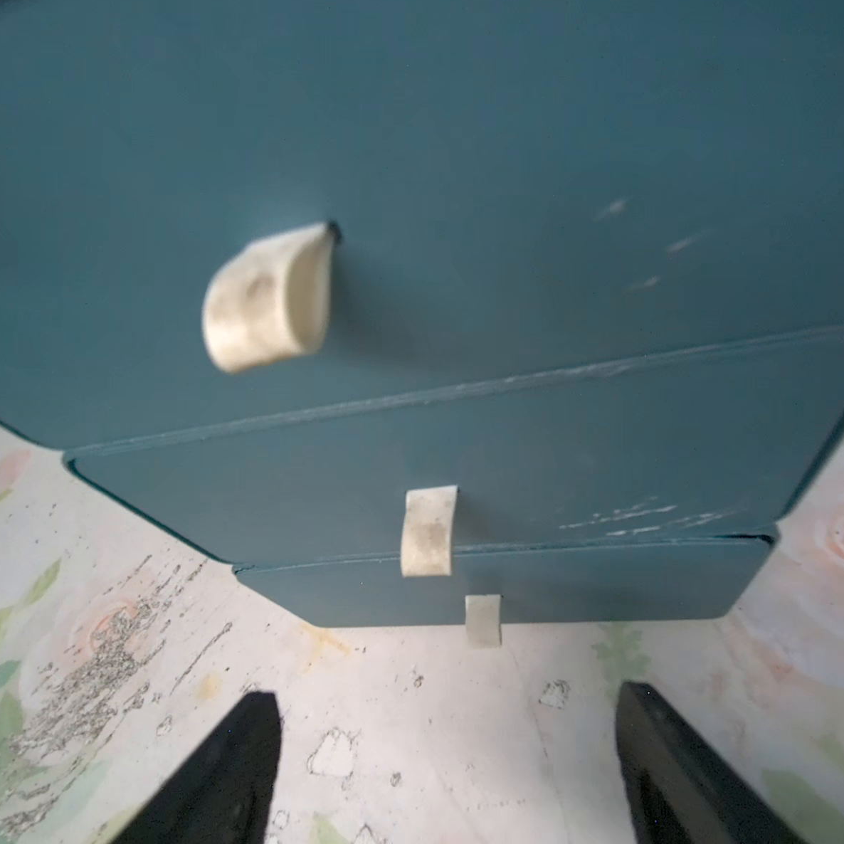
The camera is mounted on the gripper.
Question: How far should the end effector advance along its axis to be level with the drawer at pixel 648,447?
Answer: About 33 mm

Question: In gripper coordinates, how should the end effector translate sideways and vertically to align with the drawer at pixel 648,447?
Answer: 48 mm to the right; 36 mm up

